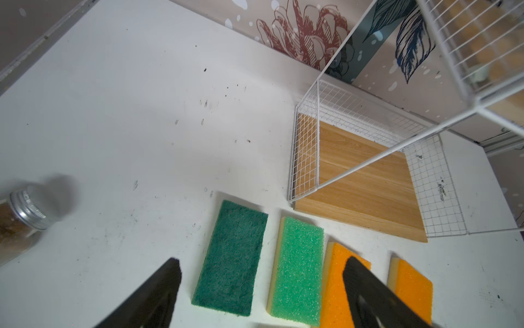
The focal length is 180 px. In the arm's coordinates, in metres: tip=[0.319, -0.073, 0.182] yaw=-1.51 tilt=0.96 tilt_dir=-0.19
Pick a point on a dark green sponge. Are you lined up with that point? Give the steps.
Dark green sponge: at (226, 280)
Spot straight below the gripper: (217, 260)
Error right in the image ≈ 0.013 m
Error up in the image ≈ -0.021 m
Image right, in the arm's axes = (cos(yaw), sin(yaw)) = (cos(-1.51), sin(-1.51)) = (0.061, -0.998)
Image up, in the arm's axes = (-sin(yaw), cos(yaw)) = (0.998, 0.061)
Move = error right · image right + error up · image up = 0.013 · (0.061, -0.998) + (-0.021) · (0.998, 0.061) = (-0.020, -0.014) m
New position = tip + move = (0.319, -0.073) + (-0.020, -0.014) = (0.299, -0.087) m
Distance to move = √((-0.020)² + (-0.014)²) = 0.024 m
Lined up (within 0.02 m)? 0.024 ≥ 0.02, so no
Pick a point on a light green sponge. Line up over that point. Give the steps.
Light green sponge: at (293, 301)
Spot straight below the gripper: (217, 260)
Error right in the image ≈ 0.101 m
Error up in the image ≈ -0.046 m
Image right, in the arm's axes = (cos(yaw), sin(yaw)) = (cos(-1.51), sin(-1.51)) = (0.061, -0.998)
Image up, in the arm's axes = (-sin(yaw), cos(yaw)) = (0.998, 0.061)
Move = error right · image right + error up · image up = 0.101 · (0.061, -0.998) + (-0.046) · (0.998, 0.061) = (-0.040, -0.104) m
New position = tip + move = (0.319, -0.073) + (-0.040, -0.104) = (0.279, -0.177) m
Distance to move = √((-0.040)² + (-0.104)²) = 0.111 m
Lined up before the move (within 0.02 m)? 0.111 ≥ 0.02, so no
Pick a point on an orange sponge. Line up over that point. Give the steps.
Orange sponge: at (335, 315)
Spot straight below the gripper: (217, 260)
Error right in the image ≈ 0.164 m
Error up in the image ≈ -0.065 m
Image right, in the arm's axes = (cos(yaw), sin(yaw)) = (cos(-1.51), sin(-1.51)) = (0.061, -0.998)
Image up, in the arm's axes = (-sin(yaw), cos(yaw)) = (0.998, 0.061)
Move = error right · image right + error up · image up = 0.164 · (0.061, -0.998) + (-0.065) · (0.998, 0.061) = (-0.055, -0.168) m
New position = tip + move = (0.319, -0.073) + (-0.055, -0.168) = (0.264, -0.241) m
Distance to move = √((-0.055)² + (-0.168)²) = 0.177 m
Lined up before the move (within 0.02 m)? 0.177 ≥ 0.02, so no
